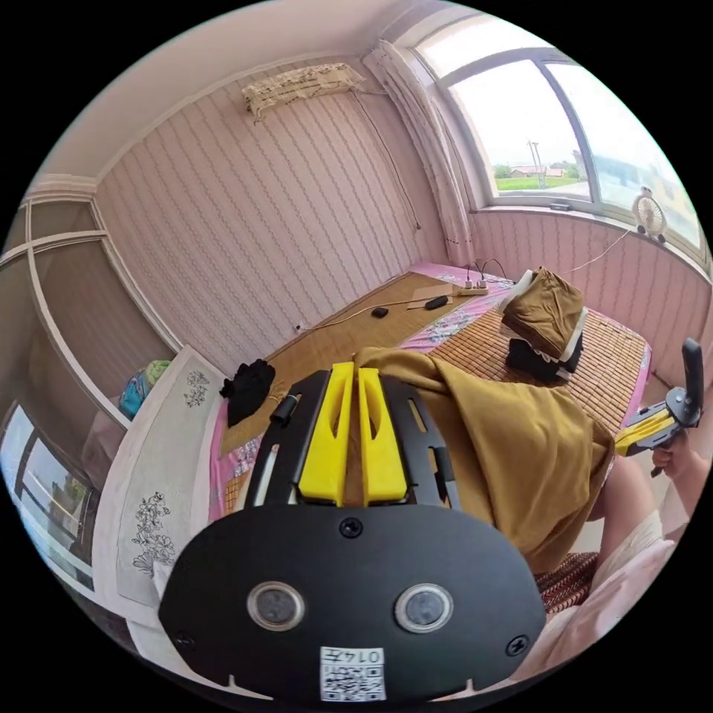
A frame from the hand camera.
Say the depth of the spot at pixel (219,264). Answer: 1.331 metres
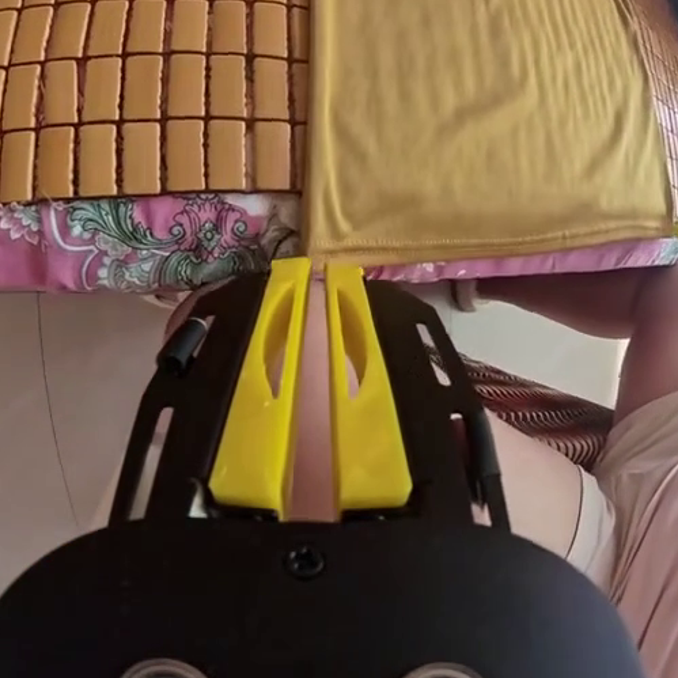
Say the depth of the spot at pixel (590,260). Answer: 0.258 metres
